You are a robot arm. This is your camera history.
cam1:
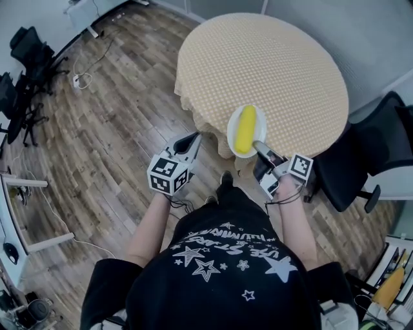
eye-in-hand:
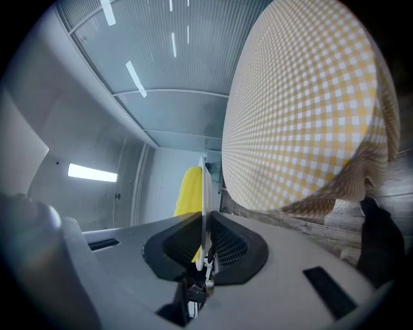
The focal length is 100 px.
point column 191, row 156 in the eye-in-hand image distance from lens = 9.7 ft.
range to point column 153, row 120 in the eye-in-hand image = 5.2 ft.
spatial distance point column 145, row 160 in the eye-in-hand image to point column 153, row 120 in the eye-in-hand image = 5.1 ft.
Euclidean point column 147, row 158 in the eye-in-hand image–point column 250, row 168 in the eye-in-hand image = 10.8 ft.
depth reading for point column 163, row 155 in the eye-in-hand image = 9.8 ft.
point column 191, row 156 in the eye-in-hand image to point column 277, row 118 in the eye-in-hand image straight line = 9.4 ft.
